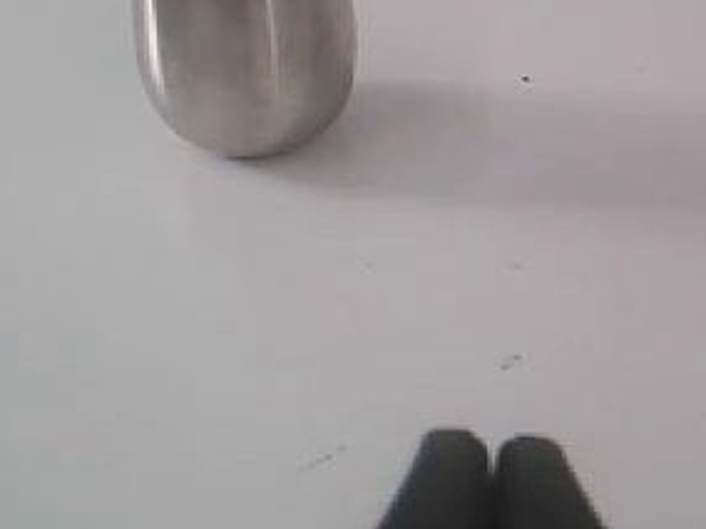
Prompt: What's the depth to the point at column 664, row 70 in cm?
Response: ~48.1 cm

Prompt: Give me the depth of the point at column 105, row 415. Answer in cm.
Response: ~34.9 cm

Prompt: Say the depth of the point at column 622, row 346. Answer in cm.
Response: ~36.1 cm

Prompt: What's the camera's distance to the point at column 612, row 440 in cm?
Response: ~33.3 cm

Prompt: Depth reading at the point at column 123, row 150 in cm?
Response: ~44.8 cm

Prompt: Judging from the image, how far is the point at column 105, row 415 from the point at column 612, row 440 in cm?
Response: ~13.9 cm

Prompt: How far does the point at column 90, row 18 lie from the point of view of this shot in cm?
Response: ~52.5 cm

